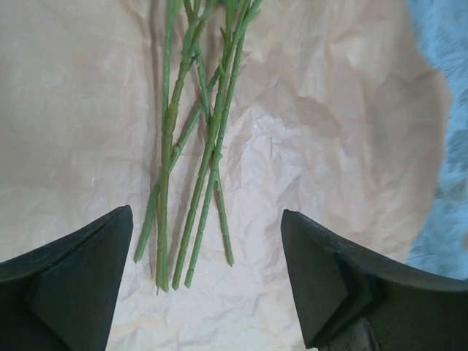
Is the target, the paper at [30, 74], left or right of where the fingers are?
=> Left
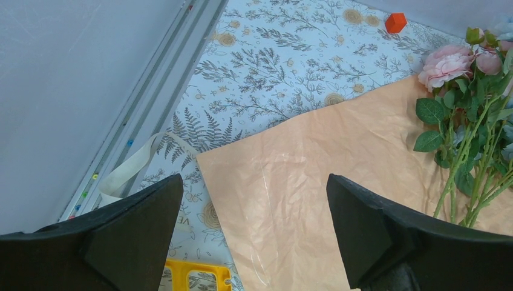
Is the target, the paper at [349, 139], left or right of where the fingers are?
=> Right
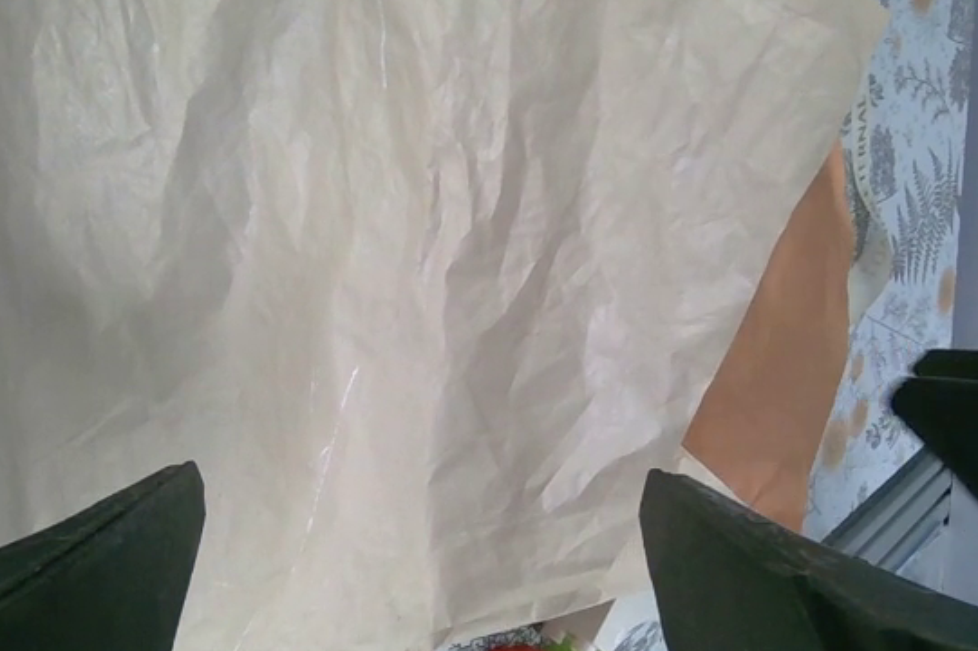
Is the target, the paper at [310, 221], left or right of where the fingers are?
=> Left
